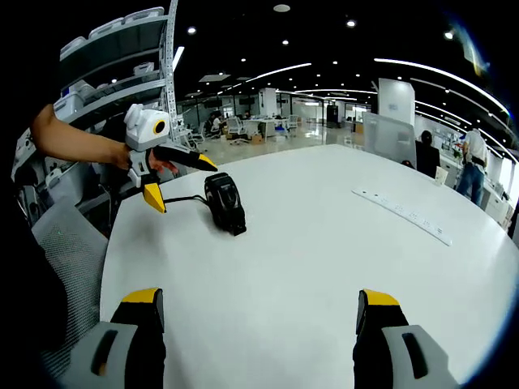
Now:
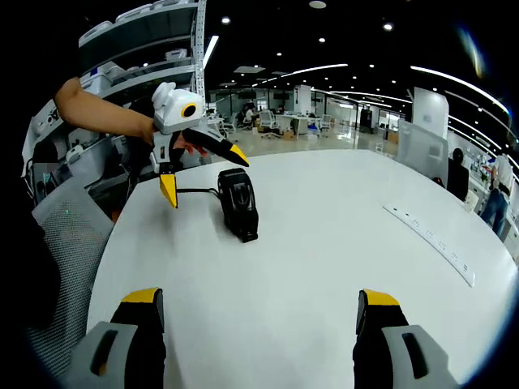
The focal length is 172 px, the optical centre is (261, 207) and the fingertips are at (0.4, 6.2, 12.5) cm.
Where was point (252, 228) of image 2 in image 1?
[241, 222]
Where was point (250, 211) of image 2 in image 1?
[236, 209]
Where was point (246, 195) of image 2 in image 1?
[233, 194]
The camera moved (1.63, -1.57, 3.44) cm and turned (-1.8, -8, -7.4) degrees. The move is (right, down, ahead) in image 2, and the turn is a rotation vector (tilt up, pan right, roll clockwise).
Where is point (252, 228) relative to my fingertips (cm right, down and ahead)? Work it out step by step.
In image 1: (241, 222)
Lens distortion: too large to triangulate
Depth: about 24.7 cm
Right of the camera = (x - centre x) * depth / focal length = (252 - 261) * 24.7 / 172 = -1.3 cm
Down from the camera = (y - centre y) * depth / focal length = (228 - 207) * 24.7 / 172 = 3.0 cm
From the fingertips = (right, down, depth) - fingertips = (-1.3, 3.0, 24.7) - (0.4, 6.2, 12.5) = (-1.7, -3.2, 12.2) cm
Between the fingers? no
